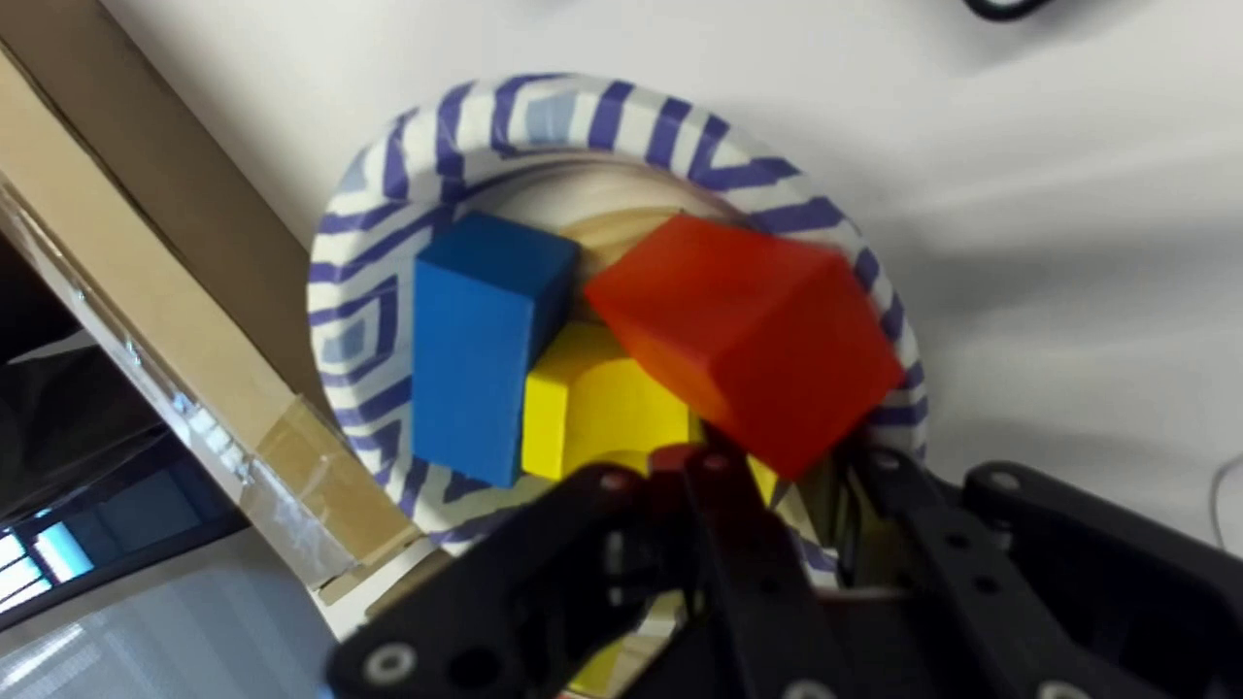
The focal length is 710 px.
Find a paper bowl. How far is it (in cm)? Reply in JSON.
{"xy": [543, 116], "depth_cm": 11.3}
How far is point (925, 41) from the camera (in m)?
0.13
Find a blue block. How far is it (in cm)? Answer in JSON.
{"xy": [471, 365], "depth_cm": 15.2}
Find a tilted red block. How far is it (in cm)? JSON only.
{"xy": [806, 359], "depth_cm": 11.6}
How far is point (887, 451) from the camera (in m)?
0.13
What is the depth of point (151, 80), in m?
0.28
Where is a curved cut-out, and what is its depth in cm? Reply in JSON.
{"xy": [622, 413], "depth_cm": 15.2}
